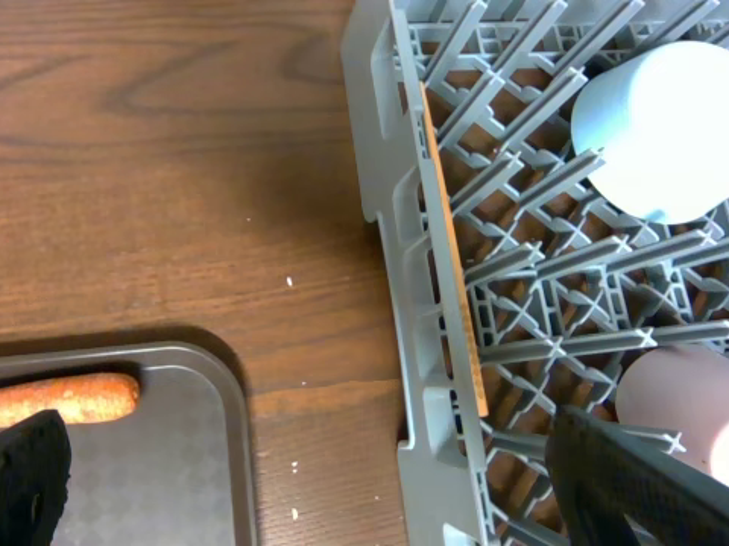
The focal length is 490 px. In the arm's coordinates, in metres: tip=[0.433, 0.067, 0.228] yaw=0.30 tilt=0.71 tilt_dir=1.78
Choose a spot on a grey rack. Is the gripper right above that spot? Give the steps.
Grey rack: pixel (599, 285)
Spot straight below the gripper: (266, 422)
Gap right in the picture ~ 0.231 m
Gap up in the picture ~ 0.095 m
Picture right, in the arm's axes = (cos(yaw), sin(yaw)) = (cos(0.30), sin(0.30)) = (0.955, 0.296)
Picture up, in the arm's axes = (-sin(yaw), cos(yaw)) = (-0.296, 0.955)
Move = gap right * picture right + gap up * picture up = 0.231 * (0.955, 0.296) + 0.095 * (-0.296, 0.955) = (0.192, 0.159) m
Target = tip + move = (0.433, 0.067) + (0.192, 0.159) = (0.625, 0.226) m
Length of the move = sqrt(0.192**2 + 0.159**2) = 0.249 m
Lined up (within 0.02 m)? 0.249 >= 0.02, so no
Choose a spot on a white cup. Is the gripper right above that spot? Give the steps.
White cup: pixel (676, 112)
Spot straight below the gripper: (266, 422)
Gap right in the picture ~ 0.233 m
Gap up in the picture ~ 0.178 m
Picture right, in the arm's axes = (cos(yaw), sin(yaw)) = (cos(0.30), sin(0.30)) = (0.955, 0.296)
Picture up, in the arm's axes = (-sin(yaw), cos(yaw)) = (-0.296, 0.955)
Move = gap right * picture right + gap up * picture up = 0.233 * (0.955, 0.296) + 0.178 * (-0.296, 0.955) = (0.170, 0.239) m
Target = tip + move = (0.433, 0.067) + (0.170, 0.239) = (0.603, 0.306) m
Length of the move = sqrt(0.170**2 + 0.239**2) = 0.293 m
Lined up (within 0.02 m)? 0.293 >= 0.02, so no
